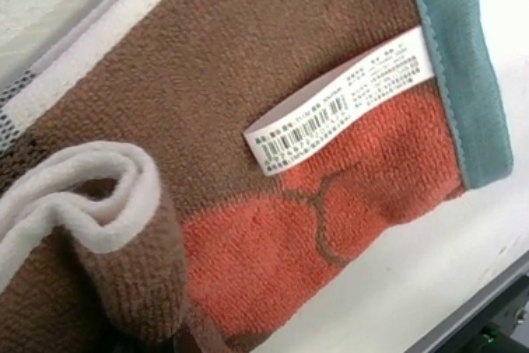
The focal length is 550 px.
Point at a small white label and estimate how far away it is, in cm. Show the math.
Position in the image: (305, 122)
Edges: (255, 155), (425, 44)
Span in pixels = √((425 − 255)² + (155 − 44)²) = 203 px
Actual span ≈ 5.7 cm
Distance = focal length × actual span ÷ span in pixels = 550 × 5.7 ÷ 203 = 15.4 cm
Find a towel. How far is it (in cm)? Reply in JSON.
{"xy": [102, 202], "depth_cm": 9.9}
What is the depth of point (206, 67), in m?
0.129
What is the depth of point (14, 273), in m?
0.096
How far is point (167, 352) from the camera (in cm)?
11.5
